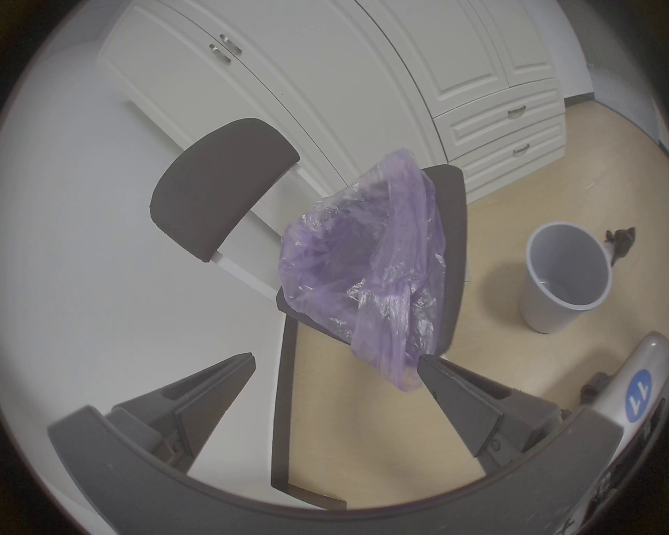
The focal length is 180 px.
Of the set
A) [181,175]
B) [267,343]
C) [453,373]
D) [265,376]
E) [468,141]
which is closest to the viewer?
[453,373]

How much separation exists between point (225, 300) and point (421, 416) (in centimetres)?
83.3

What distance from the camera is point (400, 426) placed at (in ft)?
1.39

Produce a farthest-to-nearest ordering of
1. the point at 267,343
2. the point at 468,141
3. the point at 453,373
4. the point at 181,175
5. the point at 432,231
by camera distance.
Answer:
the point at 267,343, the point at 468,141, the point at 181,175, the point at 432,231, the point at 453,373

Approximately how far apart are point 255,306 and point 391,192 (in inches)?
30.38

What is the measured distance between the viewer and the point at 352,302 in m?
0.19

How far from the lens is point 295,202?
724 millimetres

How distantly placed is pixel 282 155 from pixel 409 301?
472 millimetres

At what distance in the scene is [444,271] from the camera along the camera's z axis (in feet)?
0.61

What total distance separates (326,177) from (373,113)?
0.946 feet

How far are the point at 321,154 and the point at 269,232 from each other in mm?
652

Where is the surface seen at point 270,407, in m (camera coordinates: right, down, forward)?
(-0.267, 0.581, 0.615)

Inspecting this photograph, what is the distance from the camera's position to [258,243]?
983mm

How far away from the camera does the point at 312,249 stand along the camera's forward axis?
0.34 meters

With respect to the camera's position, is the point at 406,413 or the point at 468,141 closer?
the point at 406,413

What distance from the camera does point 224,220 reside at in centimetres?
33.9

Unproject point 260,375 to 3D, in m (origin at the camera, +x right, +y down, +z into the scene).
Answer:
(-0.313, 0.459, 0.668)

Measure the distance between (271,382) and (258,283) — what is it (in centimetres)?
55.8

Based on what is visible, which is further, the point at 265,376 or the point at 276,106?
the point at 265,376

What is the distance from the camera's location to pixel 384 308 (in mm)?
162

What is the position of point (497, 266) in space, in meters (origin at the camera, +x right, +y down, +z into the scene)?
(0.577, -0.005, 0.505)

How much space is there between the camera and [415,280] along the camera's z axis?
16.4 cm

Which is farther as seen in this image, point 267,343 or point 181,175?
point 267,343
